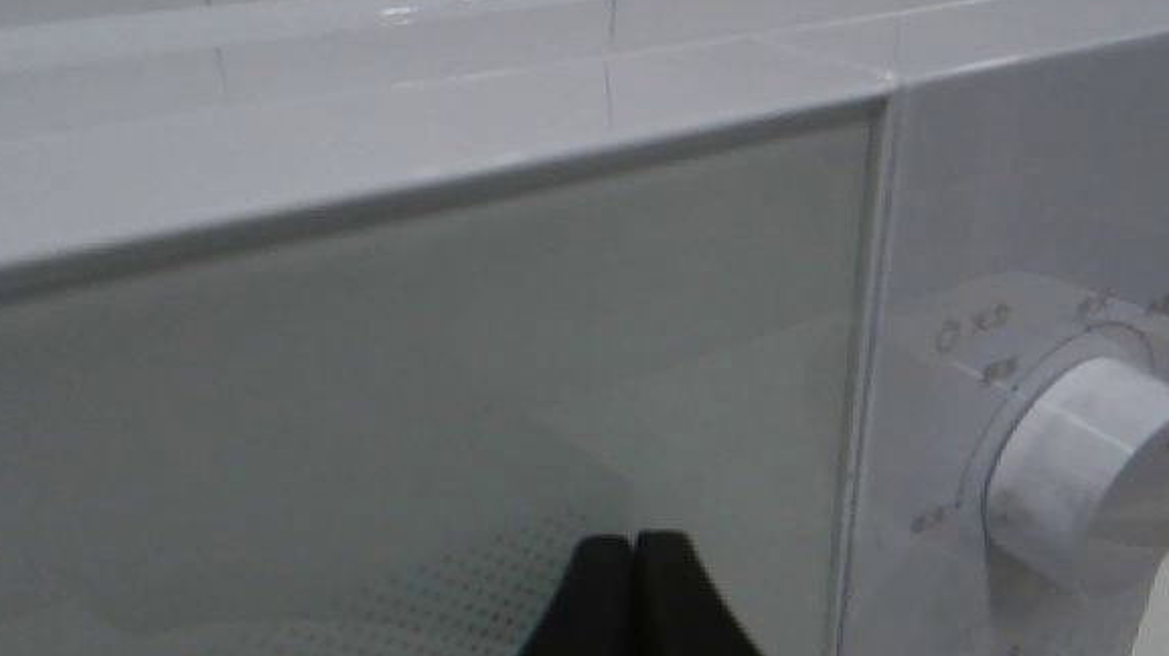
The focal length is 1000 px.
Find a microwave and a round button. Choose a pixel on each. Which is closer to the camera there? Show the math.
Microwave: at (412, 276), depth ~ 9.4 cm
Round button: at (1105, 468), depth ~ 14.3 cm
Compare the depths: 9.4 < 14.3
Closer: microwave
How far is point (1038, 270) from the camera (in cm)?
14.3
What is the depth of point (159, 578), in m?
0.093
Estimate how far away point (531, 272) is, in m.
0.101
